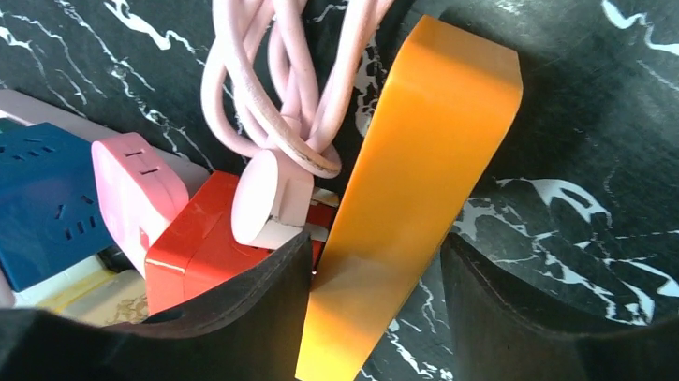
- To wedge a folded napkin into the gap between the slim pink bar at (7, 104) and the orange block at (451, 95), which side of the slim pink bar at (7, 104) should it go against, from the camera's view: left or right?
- right
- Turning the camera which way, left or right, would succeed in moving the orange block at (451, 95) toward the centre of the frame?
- right
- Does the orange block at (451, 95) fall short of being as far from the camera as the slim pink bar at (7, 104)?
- yes
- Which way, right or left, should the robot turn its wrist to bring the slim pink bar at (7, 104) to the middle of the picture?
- left
